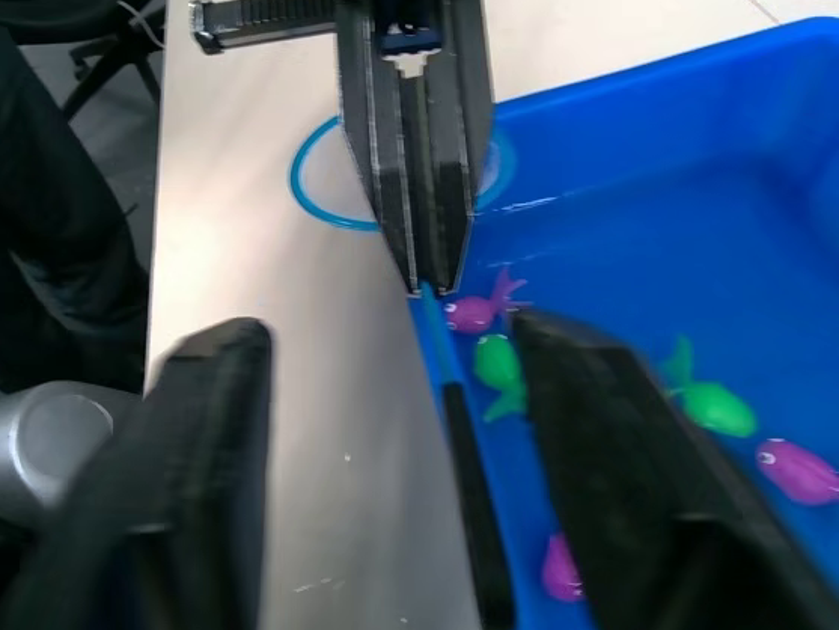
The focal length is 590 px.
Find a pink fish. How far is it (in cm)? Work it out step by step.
Pixel: (806, 478)
Opposite edges: (785, 493), (811, 454)
Apparent span = √((811 − 785)² + (493 − 454)²) = 47 px
Actual span ≈ 1.7 cm
Distance from the camera = focal length × actual span / apparent span = 590 × 1.7 / 47 = 21.3 cm
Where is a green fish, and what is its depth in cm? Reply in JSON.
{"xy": [713, 406], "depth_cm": 21.2}
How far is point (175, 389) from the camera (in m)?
0.070
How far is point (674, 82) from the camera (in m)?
0.252
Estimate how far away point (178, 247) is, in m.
0.347
